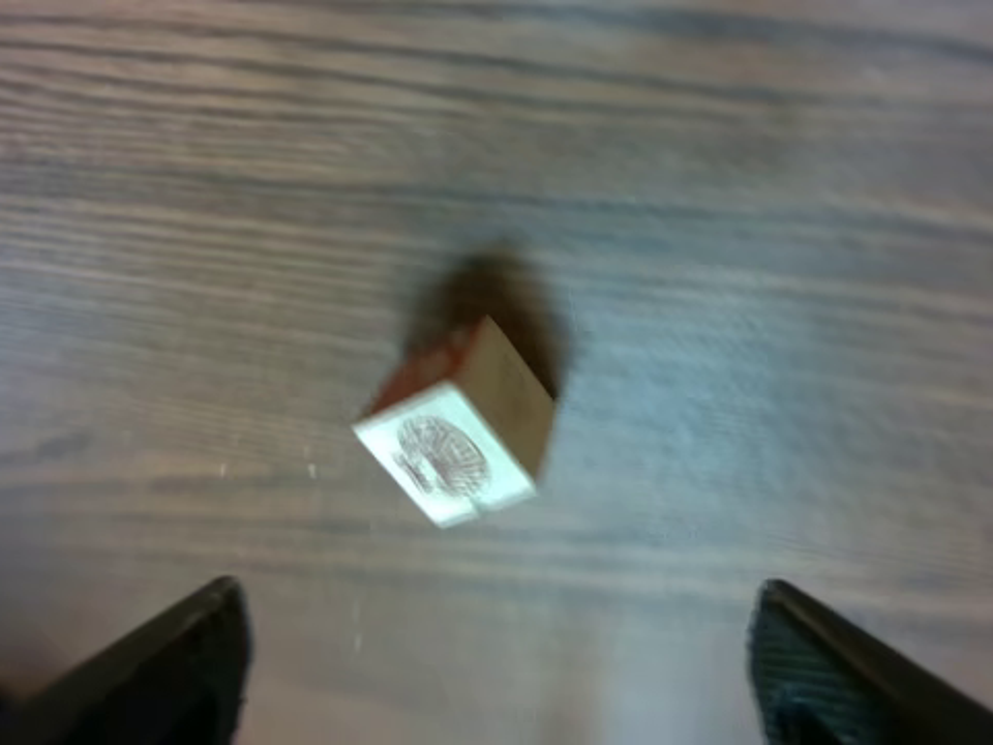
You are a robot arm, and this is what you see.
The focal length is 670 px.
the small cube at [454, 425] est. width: 3.9 cm
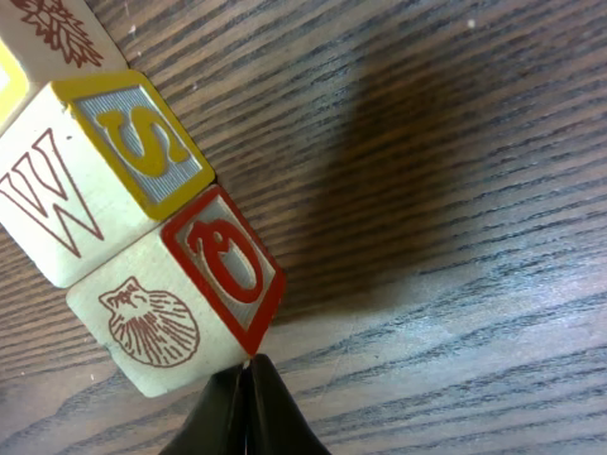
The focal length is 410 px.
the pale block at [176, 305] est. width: 4.1 cm
